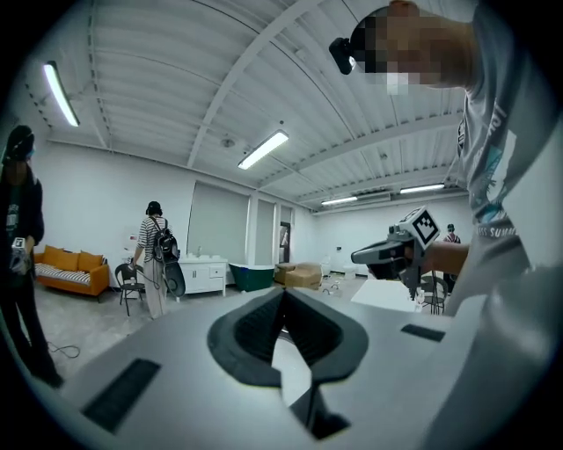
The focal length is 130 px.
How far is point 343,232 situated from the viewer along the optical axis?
15.625 ft

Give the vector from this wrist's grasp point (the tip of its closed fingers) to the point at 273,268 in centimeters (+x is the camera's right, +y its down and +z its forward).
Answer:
(-24.8, 102.4, 311.5)

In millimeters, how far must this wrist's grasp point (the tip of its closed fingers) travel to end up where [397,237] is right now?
271

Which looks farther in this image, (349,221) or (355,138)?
(349,221)

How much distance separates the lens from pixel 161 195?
6.748 ft

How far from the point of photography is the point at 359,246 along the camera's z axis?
4.315 metres

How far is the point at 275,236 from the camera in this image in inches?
165.25

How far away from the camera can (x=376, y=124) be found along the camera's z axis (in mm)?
1327

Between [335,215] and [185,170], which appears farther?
[335,215]

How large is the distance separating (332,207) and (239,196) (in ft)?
11.210

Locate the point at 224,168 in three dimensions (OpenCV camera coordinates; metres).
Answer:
(-1.318, -1.306, 2.743)

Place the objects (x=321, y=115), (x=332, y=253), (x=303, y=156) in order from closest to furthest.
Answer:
(x=321, y=115)
(x=303, y=156)
(x=332, y=253)

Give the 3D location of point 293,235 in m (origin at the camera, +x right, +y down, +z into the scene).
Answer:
(0.378, 0.372, 4.692)

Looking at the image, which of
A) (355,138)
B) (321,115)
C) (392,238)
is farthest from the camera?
(355,138)

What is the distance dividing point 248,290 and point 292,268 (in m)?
1.339

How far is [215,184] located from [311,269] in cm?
309.2

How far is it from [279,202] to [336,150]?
261.8 centimetres

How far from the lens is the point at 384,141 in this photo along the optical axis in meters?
1.415

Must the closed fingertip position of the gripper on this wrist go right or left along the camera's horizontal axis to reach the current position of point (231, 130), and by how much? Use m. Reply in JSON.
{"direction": "left", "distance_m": 0.765}

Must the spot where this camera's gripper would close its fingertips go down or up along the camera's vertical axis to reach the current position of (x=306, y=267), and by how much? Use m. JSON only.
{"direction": "down", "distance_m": 1.003}

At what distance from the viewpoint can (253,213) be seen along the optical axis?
11.728 feet

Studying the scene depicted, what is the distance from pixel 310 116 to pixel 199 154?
2109 millimetres

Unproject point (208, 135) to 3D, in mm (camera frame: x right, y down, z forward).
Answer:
(-1186, -1431, 1709)

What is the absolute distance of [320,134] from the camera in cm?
173.5

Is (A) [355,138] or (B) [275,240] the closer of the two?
(A) [355,138]

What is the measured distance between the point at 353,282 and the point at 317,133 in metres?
3.968

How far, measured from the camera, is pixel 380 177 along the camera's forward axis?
8.997 feet
